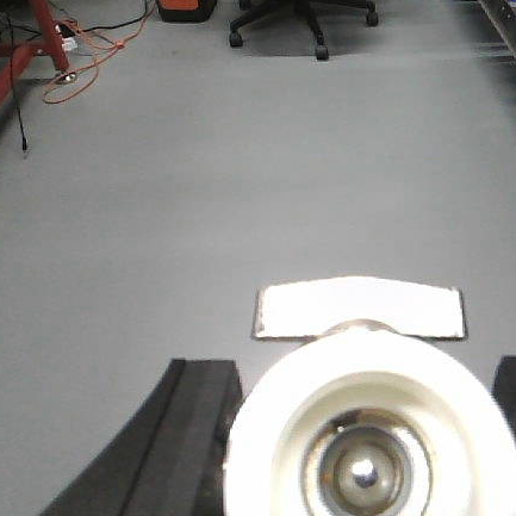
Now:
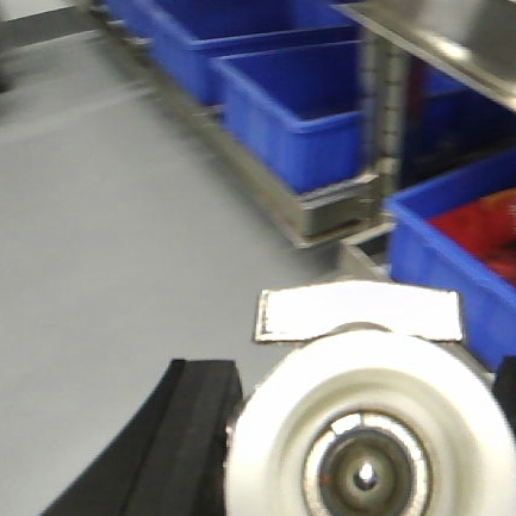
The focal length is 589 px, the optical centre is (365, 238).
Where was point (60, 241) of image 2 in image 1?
[57, 235]
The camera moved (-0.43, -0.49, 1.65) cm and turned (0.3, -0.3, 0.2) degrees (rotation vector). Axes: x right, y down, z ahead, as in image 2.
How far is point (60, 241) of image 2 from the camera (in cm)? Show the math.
Match in image 1: (57, 235)
Lens distortion: small
Without the rotation = (57, 235) rotated by (-0.3, 0.3, -0.2) degrees = (61, 239)
Shift in y = 239 − 241 = -2 px, too small to triangulate
Estimated depth ≈ 159.7 cm
